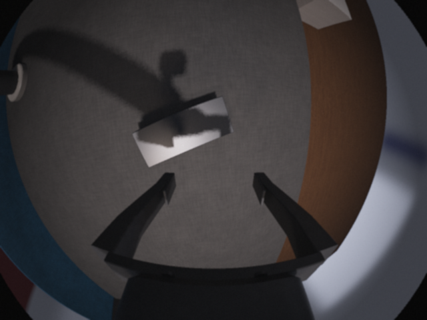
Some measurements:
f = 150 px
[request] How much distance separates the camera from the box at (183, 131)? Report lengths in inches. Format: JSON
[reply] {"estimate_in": 7.8}
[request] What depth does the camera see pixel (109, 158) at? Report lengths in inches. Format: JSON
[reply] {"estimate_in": 8.8}
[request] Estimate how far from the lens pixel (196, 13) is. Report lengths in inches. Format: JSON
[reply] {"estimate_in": 6.7}
